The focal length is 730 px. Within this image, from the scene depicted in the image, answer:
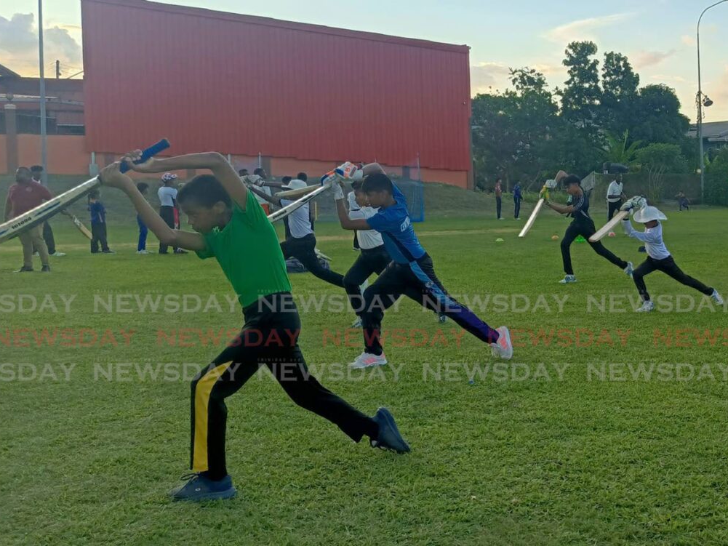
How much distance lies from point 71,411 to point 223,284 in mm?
7029

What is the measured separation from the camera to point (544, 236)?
22.7 meters

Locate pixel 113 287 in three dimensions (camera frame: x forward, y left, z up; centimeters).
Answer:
(1218, 416, -24)

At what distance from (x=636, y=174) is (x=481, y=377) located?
48531 millimetres

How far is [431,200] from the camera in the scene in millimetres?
41041

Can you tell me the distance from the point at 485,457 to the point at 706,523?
1.28 metres

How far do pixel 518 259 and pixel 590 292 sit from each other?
4839 mm

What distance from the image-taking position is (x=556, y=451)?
4.48 metres

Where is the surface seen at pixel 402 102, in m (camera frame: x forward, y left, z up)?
(42.47, -2.23, 9.89)

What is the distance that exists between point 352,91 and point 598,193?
1737cm

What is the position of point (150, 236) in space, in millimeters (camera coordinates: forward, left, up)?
(24123, 7011, 1196)

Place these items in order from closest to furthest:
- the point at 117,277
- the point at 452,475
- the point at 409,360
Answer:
the point at 452,475, the point at 409,360, the point at 117,277

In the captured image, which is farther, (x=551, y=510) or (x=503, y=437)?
(x=503, y=437)

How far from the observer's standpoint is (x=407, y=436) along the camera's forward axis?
4825mm

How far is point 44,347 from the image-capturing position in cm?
773

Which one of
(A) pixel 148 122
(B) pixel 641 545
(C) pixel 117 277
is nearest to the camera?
(B) pixel 641 545

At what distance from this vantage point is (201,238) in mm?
4049

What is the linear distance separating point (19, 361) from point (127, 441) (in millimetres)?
2887

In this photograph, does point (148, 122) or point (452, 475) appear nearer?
point (452, 475)

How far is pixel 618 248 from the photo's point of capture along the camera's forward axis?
1814 centimetres

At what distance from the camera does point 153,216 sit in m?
3.99

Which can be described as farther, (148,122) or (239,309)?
(148,122)

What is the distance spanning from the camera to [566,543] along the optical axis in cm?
337
